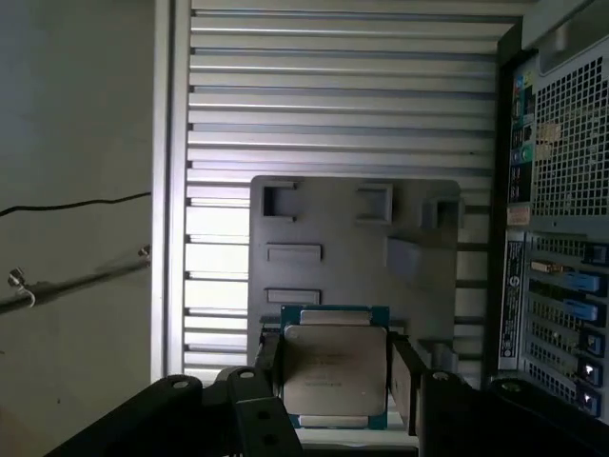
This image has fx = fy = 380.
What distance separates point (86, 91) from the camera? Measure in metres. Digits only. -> 1.245
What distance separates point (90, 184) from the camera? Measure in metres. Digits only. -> 1.253
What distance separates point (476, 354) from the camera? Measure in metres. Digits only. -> 0.403
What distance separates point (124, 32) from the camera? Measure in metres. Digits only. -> 1.232
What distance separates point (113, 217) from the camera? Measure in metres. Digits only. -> 1.252
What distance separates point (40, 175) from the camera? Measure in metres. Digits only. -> 1.254
